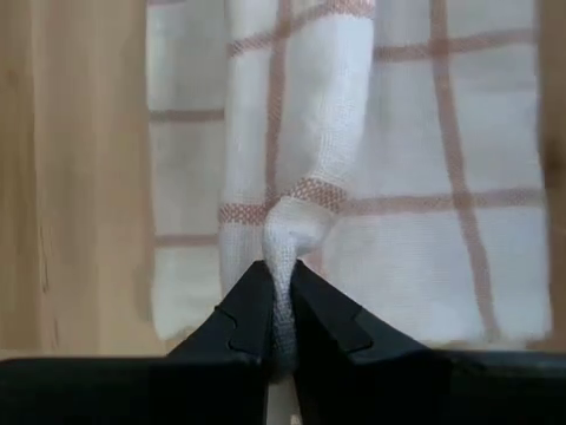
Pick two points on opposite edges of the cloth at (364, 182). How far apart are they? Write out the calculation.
Real size ≈ 18.2 cm
Opposite edges: (153, 187), (541, 179)
Size in the image = √((541 − 153)² + (187 − 179)²) = 388 px
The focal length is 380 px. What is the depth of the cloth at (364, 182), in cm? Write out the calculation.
Distance = focal length × real size ÷ size in the image = 380 × 18.2 ÷ 388 = 17.8 cm
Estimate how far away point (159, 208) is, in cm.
20.9
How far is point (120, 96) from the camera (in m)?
0.21
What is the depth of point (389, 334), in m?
0.06
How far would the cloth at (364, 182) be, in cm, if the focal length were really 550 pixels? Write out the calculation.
Distance = focal length × real size ÷ size in the image = 550 × 18.2 ÷ 388 = 25.8 cm
